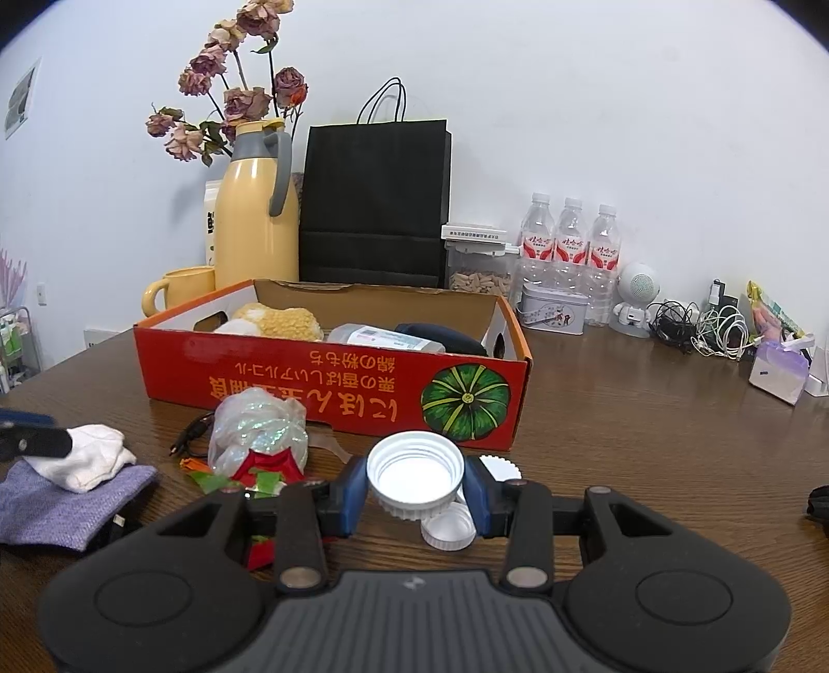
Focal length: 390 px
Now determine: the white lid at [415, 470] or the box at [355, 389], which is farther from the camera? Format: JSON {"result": "box"}
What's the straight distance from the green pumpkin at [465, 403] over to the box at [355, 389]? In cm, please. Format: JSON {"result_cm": 7.4}
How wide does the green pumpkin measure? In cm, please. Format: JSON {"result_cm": 5.9}
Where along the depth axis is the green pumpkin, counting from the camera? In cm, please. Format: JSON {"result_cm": 25.5}
